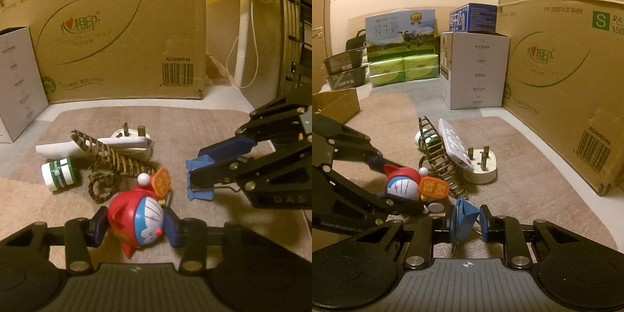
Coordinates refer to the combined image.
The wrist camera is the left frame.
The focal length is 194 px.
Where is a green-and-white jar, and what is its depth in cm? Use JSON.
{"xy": [58, 174], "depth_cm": 18.6}
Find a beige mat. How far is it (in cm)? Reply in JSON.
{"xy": [11, 202], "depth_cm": 19.3}
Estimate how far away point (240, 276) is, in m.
0.049
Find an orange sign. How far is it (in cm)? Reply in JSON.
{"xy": [161, 181], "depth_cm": 16.0}
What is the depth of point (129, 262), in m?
0.144
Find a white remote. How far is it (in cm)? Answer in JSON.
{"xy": [60, 149], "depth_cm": 20.1}
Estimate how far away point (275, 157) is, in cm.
10.0
